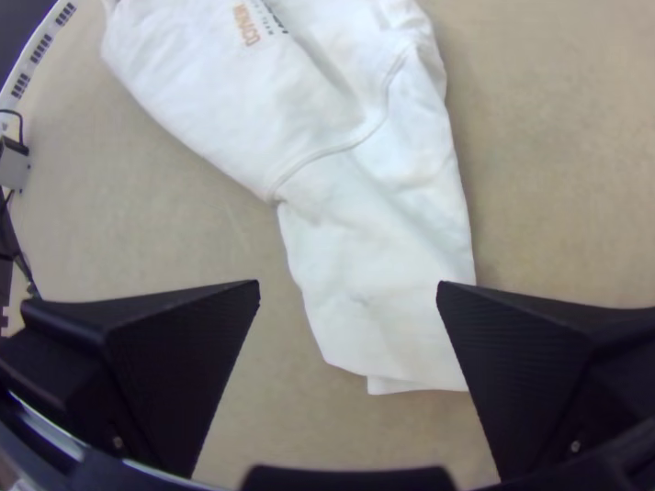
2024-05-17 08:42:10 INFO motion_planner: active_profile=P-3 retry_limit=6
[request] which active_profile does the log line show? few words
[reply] Profile P-3
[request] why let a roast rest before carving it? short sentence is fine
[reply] Resting helps the meat hold on to its juices when it's cut.
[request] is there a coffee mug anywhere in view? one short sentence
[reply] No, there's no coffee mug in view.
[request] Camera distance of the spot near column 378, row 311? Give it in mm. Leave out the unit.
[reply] 153
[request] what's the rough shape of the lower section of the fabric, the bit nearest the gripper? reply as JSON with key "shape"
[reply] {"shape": "long strip"}
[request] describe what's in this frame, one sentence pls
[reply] A rumpled white garment with some orange print lies on a tan surface, with two black gripper fingers in the foreground.
